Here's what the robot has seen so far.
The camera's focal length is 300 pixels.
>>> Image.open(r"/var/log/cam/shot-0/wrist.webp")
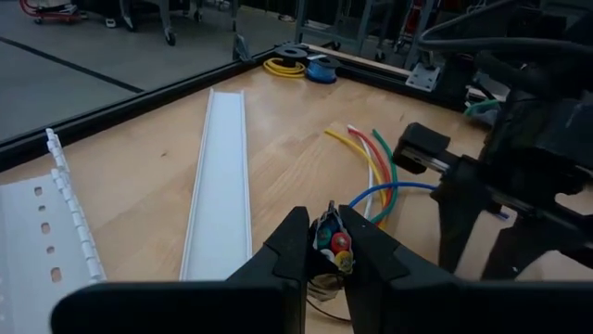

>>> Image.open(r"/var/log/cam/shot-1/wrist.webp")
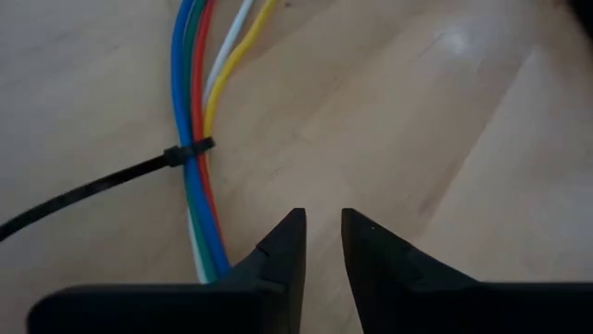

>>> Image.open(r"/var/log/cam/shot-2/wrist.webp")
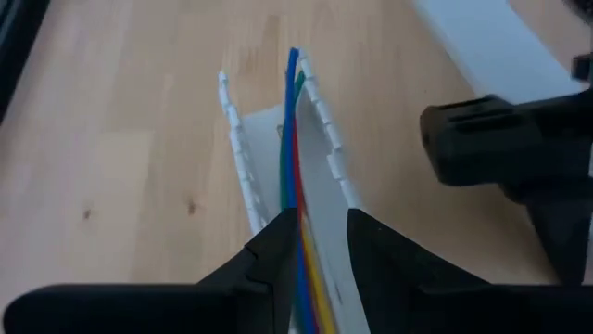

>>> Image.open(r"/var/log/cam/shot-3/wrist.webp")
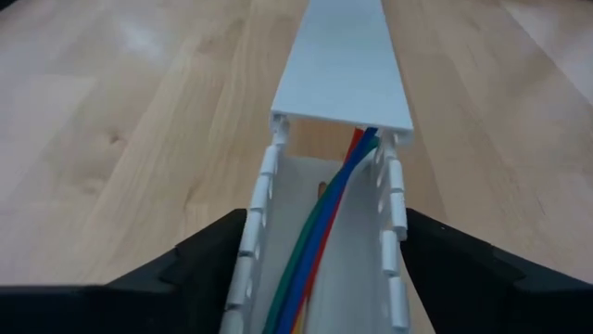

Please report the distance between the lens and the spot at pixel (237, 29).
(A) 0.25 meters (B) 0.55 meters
A

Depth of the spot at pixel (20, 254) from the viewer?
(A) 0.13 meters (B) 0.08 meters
A

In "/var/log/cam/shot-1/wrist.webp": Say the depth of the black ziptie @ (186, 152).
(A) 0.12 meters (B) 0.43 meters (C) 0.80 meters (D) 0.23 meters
A

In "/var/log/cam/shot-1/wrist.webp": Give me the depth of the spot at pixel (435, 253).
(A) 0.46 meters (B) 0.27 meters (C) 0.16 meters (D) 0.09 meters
C

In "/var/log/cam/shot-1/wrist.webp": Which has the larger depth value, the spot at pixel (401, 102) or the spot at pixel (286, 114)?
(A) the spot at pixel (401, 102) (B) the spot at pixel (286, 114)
A

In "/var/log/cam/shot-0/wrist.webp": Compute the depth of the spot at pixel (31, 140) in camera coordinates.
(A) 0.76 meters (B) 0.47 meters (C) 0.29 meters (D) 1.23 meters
C

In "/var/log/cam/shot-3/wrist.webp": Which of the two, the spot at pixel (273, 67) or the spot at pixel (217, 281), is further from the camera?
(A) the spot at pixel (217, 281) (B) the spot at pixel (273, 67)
B

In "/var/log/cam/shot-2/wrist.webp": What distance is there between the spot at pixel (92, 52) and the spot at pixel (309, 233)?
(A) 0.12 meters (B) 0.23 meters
B

